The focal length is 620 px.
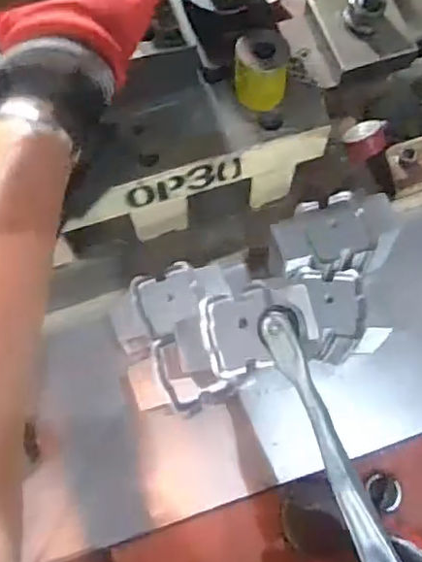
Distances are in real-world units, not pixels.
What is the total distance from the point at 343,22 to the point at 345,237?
23.2cm

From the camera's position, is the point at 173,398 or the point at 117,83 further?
the point at 173,398

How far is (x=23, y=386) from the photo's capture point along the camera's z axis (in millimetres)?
313

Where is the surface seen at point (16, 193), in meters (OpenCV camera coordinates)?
(-0.099, -0.045, 0.315)

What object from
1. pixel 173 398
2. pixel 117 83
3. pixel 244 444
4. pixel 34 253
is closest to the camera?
pixel 34 253

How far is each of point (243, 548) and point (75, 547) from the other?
0.452ft

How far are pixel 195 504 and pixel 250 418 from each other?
0.086 m

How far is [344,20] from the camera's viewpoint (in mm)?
595

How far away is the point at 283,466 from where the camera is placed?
1.760 ft

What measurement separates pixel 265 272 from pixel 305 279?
92mm

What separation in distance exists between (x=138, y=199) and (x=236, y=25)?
161 millimetres

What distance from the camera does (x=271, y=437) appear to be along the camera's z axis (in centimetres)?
54.7

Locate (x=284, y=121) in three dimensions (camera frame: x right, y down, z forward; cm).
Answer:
(5.9, -12.8, 49.2)

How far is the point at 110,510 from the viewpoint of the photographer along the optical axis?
0.526 metres

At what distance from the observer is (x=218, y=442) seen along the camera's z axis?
551 millimetres

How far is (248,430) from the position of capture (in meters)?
0.553

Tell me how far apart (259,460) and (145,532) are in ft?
0.370

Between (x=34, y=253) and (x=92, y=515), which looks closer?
(x=34, y=253)

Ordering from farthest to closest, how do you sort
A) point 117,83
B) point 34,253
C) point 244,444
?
point 244,444 → point 117,83 → point 34,253

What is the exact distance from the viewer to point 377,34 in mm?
591

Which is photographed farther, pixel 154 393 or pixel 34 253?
pixel 154 393

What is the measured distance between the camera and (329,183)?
0.611 m

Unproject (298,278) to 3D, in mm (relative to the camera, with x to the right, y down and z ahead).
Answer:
(72, -3, 506)
